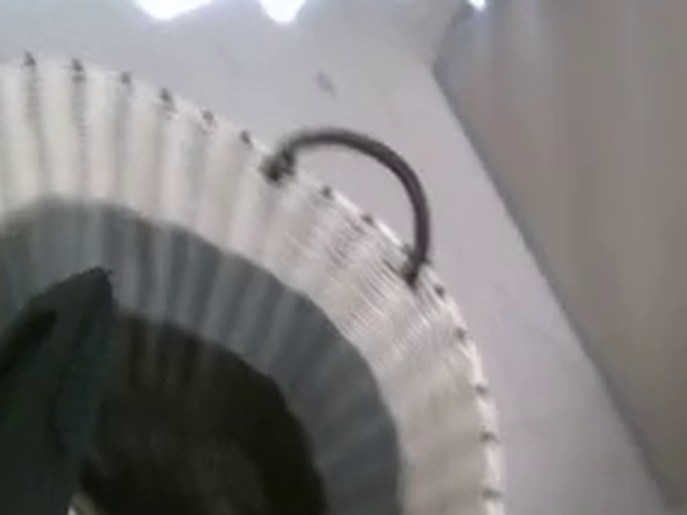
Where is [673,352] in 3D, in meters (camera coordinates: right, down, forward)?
(0.459, 0.132, 1.292)

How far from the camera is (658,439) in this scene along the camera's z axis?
4.328ft

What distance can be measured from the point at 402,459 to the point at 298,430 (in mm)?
184

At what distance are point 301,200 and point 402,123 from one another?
30.15 inches

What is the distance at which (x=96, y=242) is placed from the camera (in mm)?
846

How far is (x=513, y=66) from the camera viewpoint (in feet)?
4.948

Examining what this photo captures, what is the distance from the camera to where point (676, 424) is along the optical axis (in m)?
1.292

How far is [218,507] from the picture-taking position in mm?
975

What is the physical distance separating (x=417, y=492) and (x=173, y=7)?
0.895 m

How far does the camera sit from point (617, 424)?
1.352 meters

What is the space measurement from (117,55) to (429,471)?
0.843 meters

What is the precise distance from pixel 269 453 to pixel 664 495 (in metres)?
0.627

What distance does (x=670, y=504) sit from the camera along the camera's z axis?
51.43 inches

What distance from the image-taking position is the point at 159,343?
0.997 metres

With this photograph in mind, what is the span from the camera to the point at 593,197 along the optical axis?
139.4 centimetres

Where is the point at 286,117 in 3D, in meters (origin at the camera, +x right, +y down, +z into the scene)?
(-0.080, -0.205, 1.449)

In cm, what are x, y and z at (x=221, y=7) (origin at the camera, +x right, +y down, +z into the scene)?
(-17.7, -36.8, 145.9)

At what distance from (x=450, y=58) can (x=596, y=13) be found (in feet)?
0.982
